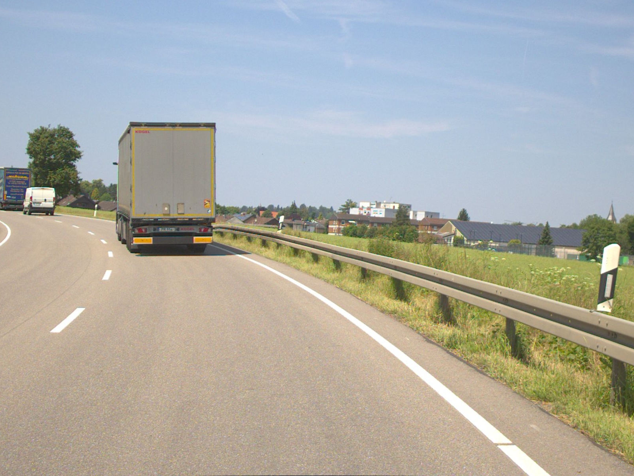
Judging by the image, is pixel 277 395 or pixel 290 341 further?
pixel 290 341

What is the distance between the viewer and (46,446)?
8.85 meters

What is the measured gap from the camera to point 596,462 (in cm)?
818

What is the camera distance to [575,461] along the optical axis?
8258 mm

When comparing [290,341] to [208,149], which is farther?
[208,149]

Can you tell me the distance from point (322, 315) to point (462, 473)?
11.3m

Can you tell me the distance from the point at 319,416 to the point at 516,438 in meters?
1.63

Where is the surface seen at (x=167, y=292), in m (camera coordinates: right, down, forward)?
(-2.69, 0.96, 24.28)

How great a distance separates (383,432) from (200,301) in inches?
507

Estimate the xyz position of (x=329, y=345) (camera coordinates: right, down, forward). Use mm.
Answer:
(133, 1186, 15122)

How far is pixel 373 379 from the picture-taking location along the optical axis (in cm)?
1213

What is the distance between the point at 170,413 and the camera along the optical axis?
10.2m

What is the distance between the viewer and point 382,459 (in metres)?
8.38

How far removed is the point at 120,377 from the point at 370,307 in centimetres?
883

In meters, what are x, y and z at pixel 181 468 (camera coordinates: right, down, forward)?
(-0.81, 1.37, 8.11)

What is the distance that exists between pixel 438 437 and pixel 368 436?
500 millimetres

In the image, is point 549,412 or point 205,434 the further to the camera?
point 549,412

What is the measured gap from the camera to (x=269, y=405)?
34.7 feet

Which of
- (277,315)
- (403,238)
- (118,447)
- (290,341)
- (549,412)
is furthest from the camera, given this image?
(403,238)

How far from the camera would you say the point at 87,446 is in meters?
8.80

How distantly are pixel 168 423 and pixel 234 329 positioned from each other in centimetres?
752

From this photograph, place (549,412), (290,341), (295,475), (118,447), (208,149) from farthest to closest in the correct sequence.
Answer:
(208,149) > (290,341) > (549,412) > (118,447) > (295,475)

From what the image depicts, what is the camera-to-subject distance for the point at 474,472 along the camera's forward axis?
26.1 ft
